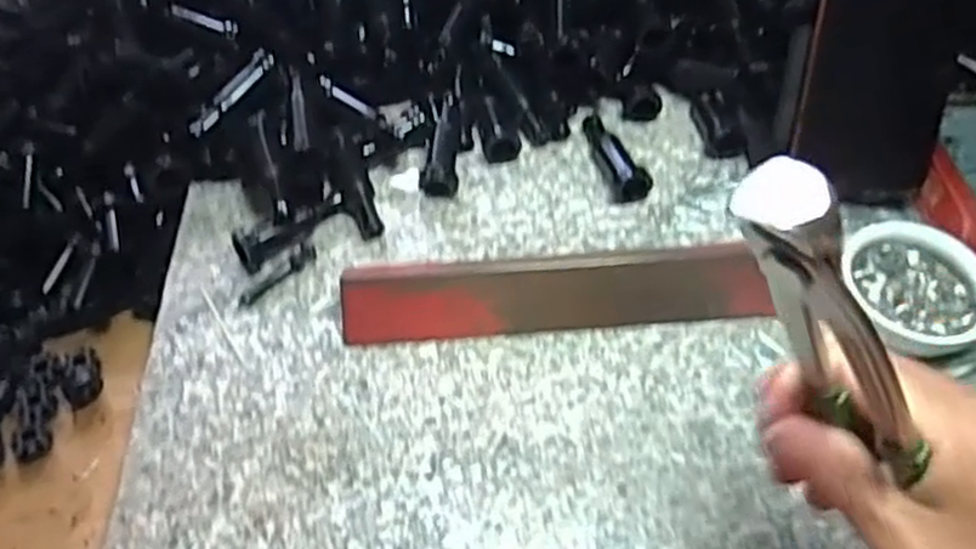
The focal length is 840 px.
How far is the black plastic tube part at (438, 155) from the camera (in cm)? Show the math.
Endpoints: (447, 98), (438, 198)
True size ~ 6.1 cm
Size in the image = sqrt((447 - 438)**2 + (198 - 98)**2) = 100 px
Distance = focal length * true size / size in the image = 840 * 6.1 / 100 = 51.2 cm
